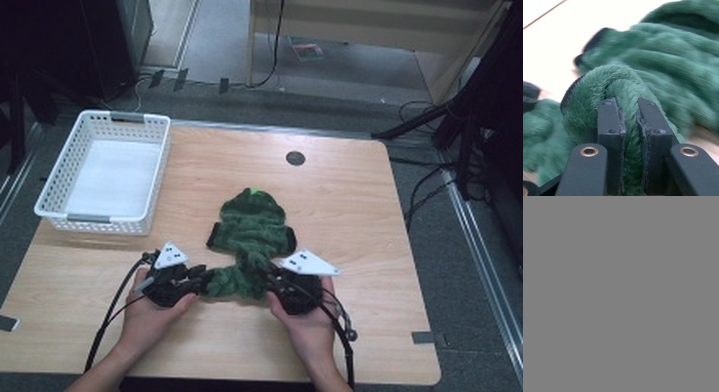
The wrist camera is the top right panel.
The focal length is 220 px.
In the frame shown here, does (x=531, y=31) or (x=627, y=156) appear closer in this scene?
(x=627, y=156)

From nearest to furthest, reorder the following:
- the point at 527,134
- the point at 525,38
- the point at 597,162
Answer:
the point at 597,162
the point at 527,134
the point at 525,38

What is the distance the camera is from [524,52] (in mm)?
265

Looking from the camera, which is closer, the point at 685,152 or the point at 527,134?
the point at 685,152

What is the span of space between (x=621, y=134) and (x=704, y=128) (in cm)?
11.8

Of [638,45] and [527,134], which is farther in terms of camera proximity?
[638,45]

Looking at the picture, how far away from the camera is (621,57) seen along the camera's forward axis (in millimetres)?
203

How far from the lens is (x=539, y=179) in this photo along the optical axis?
0.466 feet

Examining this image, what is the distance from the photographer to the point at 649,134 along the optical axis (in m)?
0.076

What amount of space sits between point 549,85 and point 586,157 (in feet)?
0.563

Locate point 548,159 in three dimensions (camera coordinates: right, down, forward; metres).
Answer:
(-0.049, 0.042, 0.147)

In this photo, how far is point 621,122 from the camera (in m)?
0.085

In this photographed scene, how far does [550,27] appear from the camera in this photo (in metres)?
0.297

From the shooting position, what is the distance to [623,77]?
124mm

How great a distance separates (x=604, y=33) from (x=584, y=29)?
0.247 ft

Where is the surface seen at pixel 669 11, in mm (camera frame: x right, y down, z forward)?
(49, -89, 236)

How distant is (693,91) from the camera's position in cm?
17.0

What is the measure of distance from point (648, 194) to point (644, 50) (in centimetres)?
13.8

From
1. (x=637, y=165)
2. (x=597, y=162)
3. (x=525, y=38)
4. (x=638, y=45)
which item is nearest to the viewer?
(x=597, y=162)

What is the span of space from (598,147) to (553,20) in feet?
0.922

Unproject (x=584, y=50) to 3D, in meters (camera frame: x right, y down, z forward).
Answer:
(-0.037, -0.047, 0.221)

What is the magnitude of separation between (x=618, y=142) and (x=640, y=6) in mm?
272

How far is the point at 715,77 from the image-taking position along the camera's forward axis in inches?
6.77
